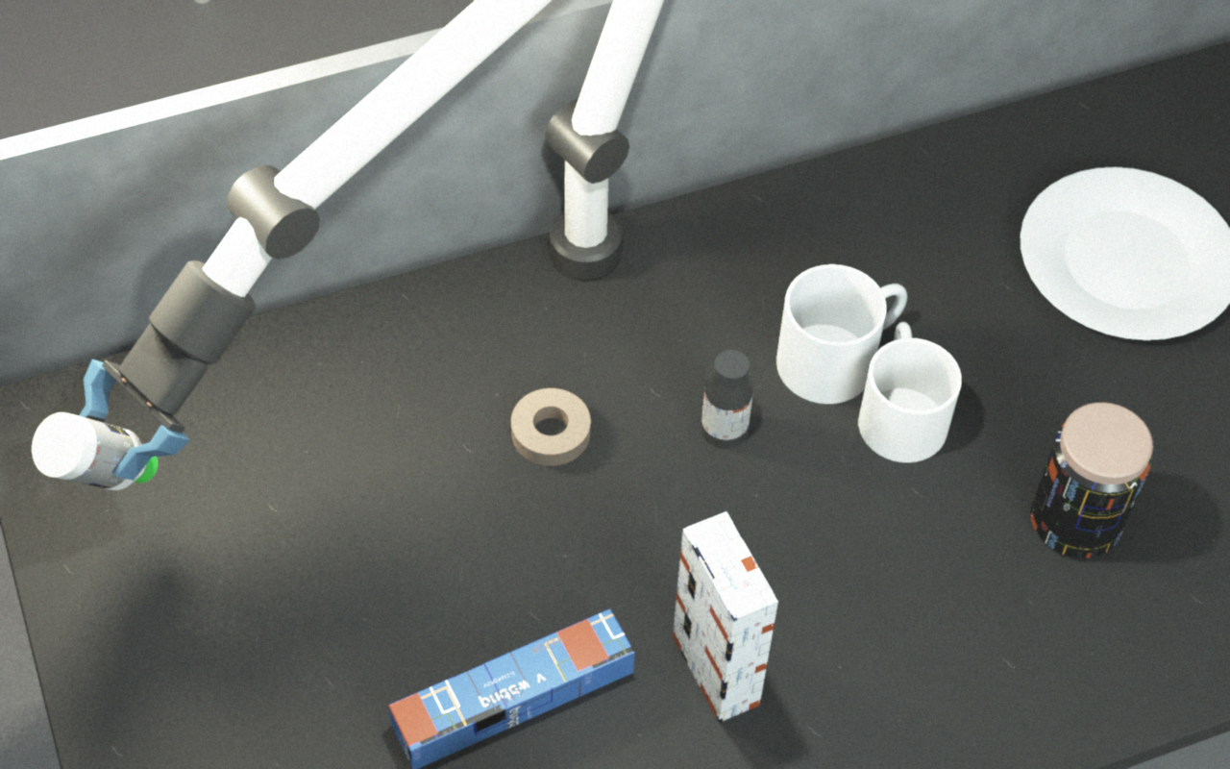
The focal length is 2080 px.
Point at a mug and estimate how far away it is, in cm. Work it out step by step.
Position in the image: (833, 318)
Edges: (809, 400), (856, 270)
Size in the image = √((856 − 809)² + (400 − 270)²) = 138 px
Physical size ≈ 12.5 cm
Distance from the camera = focal length × physical size / size in the image = 2080 × 12.5 / 138 = 188.4 cm
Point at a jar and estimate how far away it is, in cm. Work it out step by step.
Position in the image: (1092, 480)
Edges: (1047, 461), (1136, 499)
Size in the image = √((1136 − 1047)² + (499 − 461)²) = 97 px
Physical size ≈ 7.8 cm
Distance from the camera = focal length × physical size / size in the image = 2080 × 7.8 / 97 = 167.3 cm
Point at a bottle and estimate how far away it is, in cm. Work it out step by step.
Position in the image: (727, 401)
Edges: (704, 396), (750, 402)
Size in the image = √((750 − 704)² + (402 − 396)²) = 46 px
Physical size ≈ 4.0 cm
Distance from the camera = focal length × physical size / size in the image = 2080 × 4.0 / 46 = 180.9 cm
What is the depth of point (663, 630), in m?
1.762
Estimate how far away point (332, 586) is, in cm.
177.9
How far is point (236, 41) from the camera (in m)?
3.018
